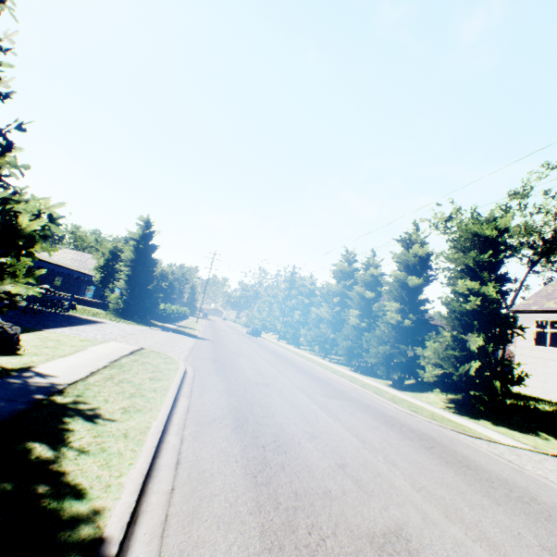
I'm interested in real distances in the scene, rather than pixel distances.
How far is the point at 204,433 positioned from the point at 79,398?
247 centimetres

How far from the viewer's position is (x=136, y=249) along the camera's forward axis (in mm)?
27568

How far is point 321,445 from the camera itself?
625cm

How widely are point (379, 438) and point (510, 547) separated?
3664 millimetres

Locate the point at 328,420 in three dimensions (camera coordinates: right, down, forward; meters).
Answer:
(1.37, 3.94, 8.23)

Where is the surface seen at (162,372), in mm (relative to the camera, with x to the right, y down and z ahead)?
(-3571, 2897, 9093)

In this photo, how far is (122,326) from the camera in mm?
20202

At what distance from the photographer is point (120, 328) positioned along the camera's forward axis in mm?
18444

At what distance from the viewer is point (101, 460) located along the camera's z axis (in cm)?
373

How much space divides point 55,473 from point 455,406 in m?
17.2

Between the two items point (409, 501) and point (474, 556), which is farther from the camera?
point (409, 501)

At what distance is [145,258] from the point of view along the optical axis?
28654 millimetres

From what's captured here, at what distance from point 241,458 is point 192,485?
1173mm

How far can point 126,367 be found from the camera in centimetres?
866

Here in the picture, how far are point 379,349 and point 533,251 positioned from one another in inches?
1075

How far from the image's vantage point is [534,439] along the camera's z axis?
11563mm

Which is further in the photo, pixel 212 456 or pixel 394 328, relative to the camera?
pixel 394 328

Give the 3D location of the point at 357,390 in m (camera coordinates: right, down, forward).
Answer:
(3.97, 5.65, 14.93)

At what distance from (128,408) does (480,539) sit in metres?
5.92

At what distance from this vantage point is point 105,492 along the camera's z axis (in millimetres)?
3156

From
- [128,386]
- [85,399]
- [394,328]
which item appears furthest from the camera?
[394,328]

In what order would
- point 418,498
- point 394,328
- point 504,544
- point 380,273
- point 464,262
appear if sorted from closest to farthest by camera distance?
point 504,544, point 418,498, point 464,262, point 394,328, point 380,273

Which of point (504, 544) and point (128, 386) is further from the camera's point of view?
point (128, 386)
